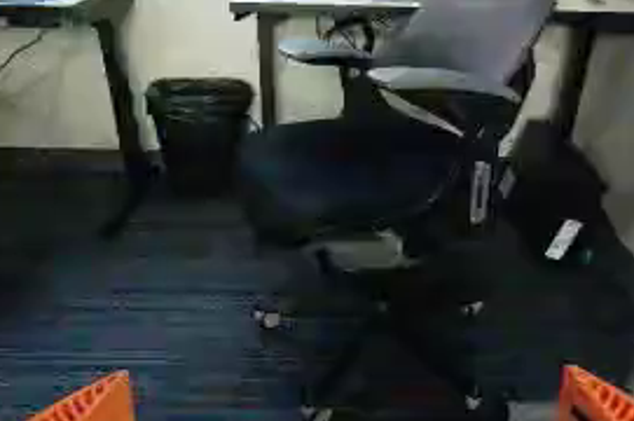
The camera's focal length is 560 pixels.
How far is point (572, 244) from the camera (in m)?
1.83
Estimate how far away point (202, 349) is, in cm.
143.9
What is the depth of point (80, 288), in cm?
164.2
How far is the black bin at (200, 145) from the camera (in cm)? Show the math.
Actual size: about 42.6 cm
Endpoints: (200, 80), (200, 195)
Size in the image = 195 - 80 = 115 px
Distance = focal length * actual size / size in the image = 560 * 42.6 / 115 = 207.4 cm
